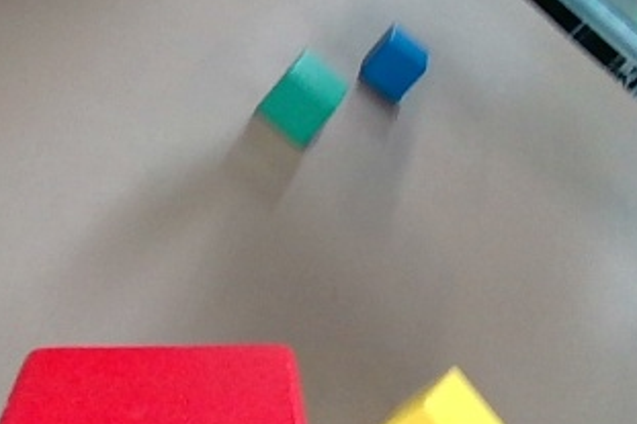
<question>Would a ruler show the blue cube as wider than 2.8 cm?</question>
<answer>Yep.</answer>
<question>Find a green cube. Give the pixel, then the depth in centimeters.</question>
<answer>column 304, row 97, 64.6 cm</answer>
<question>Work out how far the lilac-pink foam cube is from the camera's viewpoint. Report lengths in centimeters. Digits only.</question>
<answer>No lilac-pink foam cube in this image.</answer>
